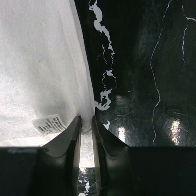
> Looking at the image, does the small care label at (49,123) sit to the right of the end effector?
no
